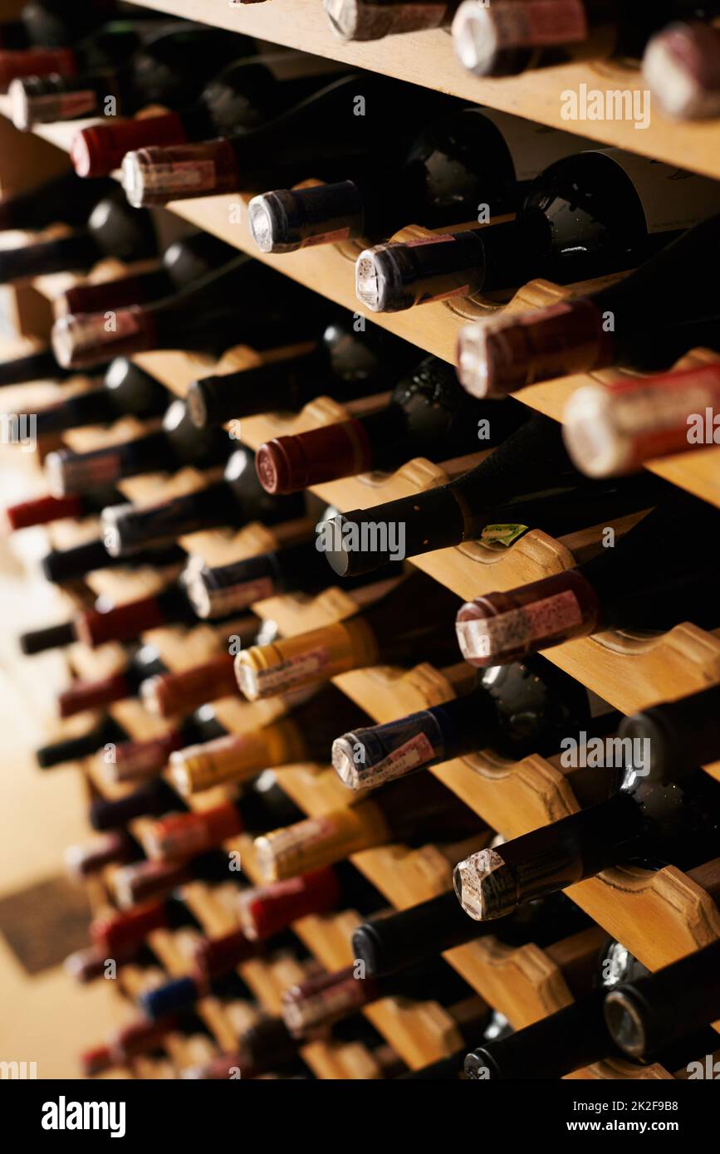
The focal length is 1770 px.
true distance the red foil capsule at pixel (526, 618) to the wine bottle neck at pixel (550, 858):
11.8 centimetres
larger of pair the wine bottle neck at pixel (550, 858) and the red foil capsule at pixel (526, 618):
The wine bottle neck
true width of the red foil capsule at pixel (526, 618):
2.7 centimetres
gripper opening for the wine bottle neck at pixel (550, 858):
2.7 centimetres
